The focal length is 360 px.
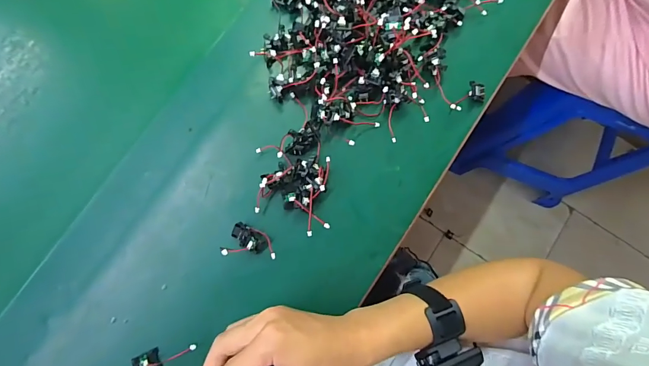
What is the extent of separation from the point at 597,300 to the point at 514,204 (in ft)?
3.12

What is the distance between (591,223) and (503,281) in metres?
1.03

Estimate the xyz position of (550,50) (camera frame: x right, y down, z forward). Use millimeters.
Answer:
(363, -212, 586)

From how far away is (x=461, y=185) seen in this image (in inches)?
44.74

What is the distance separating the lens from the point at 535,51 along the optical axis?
1.988 feet

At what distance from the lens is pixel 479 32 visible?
0.43 m

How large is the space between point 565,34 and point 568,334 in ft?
1.58

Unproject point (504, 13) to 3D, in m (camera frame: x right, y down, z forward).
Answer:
(0.212, -0.199, 0.429)

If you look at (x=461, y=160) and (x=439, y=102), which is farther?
(x=461, y=160)

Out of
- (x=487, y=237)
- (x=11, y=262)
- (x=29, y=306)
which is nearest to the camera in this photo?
(x=29, y=306)

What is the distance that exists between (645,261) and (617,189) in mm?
240

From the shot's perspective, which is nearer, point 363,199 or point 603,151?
point 363,199

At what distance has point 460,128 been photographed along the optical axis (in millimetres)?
419

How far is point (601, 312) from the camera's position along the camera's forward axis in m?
0.27

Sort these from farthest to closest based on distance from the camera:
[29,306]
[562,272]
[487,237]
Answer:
1. [487,237]
2. [29,306]
3. [562,272]

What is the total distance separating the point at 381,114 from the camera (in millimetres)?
415

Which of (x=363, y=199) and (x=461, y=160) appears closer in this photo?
(x=363, y=199)

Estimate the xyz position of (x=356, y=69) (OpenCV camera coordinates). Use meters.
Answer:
(0.036, -0.129, 0.413)

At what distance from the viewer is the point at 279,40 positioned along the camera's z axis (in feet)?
1.31

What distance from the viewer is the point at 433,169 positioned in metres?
0.41

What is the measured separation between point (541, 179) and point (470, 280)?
0.77 meters

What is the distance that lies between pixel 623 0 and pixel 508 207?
72.9cm

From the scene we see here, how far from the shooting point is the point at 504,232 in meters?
1.14
